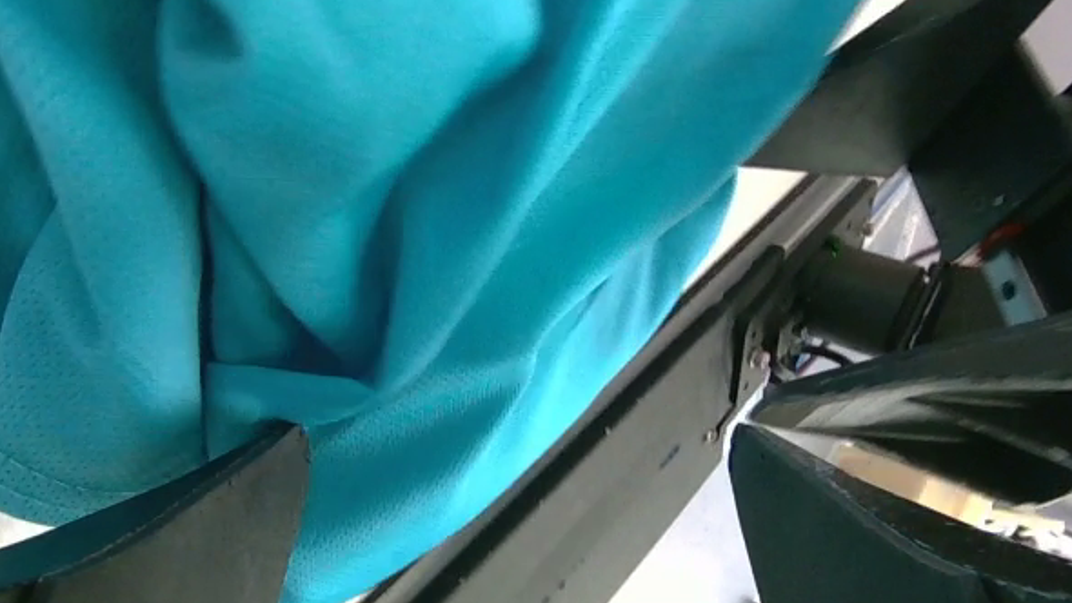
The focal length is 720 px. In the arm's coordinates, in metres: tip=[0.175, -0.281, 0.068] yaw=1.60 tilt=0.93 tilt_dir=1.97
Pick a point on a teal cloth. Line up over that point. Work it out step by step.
Teal cloth: at (433, 146)
Going straight down, the gripper lands at: (456, 408)
Error right in the image ≈ 0.003 m
Error up in the image ≈ 0.058 m
Image right, in the arm's axes = (cos(yaw), sin(yaw)) = (cos(1.60), sin(1.60)) = (-0.029, 1.000)
Image up, in the arm's axes = (-sin(yaw), cos(yaw)) = (-1.000, -0.029)
Move = error right × image right + error up × image up = 0.003 × (-0.029, 1.000) + 0.058 × (-1.000, -0.029) = (-0.058, 0.001) m
Target = tip + move = (0.175, -0.281) + (-0.058, 0.001) = (0.117, -0.280) m
Length of the move = √((-0.058)² + 0.001²) = 0.058 m
Lined up before the move (within 0.02 m)? 0.058 ≥ 0.02, so no
